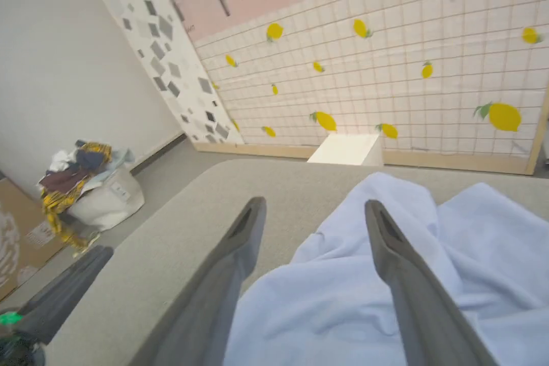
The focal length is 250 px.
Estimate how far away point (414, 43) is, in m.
0.70
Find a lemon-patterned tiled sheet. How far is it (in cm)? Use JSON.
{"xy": [421, 70], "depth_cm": 73.2}
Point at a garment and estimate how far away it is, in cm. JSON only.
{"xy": [539, 295], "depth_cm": 20.7}
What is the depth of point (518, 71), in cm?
61.3
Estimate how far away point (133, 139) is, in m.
1.85
